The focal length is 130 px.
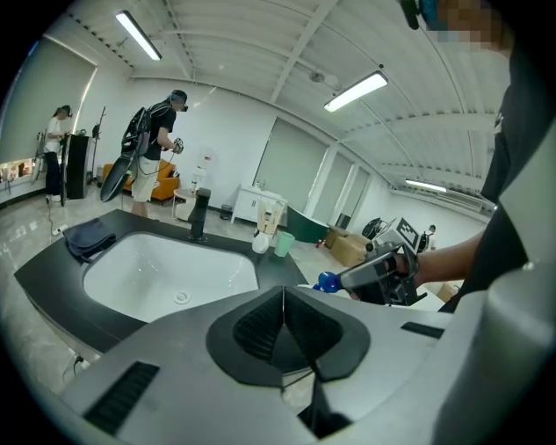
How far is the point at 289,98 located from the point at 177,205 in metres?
3.059

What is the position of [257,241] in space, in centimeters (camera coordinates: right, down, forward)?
(-7.6, 7.1, 49.2)

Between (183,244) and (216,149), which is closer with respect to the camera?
(183,244)

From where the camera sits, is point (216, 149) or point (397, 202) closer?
point (216, 149)

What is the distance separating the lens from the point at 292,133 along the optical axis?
2846 millimetres

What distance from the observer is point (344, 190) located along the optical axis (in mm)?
3660

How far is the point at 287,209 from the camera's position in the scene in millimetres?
3367

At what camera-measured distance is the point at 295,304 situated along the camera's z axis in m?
0.086

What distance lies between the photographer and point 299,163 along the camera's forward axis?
10.349 ft

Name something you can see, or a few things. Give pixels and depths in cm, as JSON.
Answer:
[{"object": "blue cap", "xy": [326, 281], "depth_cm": 19.1}]

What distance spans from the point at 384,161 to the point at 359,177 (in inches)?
35.52

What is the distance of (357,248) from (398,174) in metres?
2.855

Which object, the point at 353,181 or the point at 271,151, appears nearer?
the point at 271,151

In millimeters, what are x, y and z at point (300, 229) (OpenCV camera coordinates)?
(521, 151, 2991)

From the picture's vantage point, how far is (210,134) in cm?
233.8

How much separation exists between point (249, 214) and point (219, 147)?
1598 millimetres

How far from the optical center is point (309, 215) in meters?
3.587

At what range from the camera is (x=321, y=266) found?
7.586 feet
